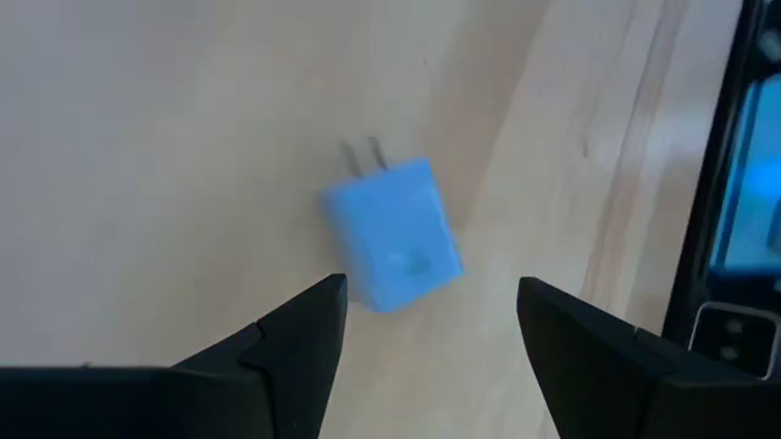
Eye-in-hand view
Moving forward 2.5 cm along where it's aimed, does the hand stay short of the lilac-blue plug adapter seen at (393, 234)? yes
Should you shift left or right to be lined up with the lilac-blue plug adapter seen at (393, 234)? left
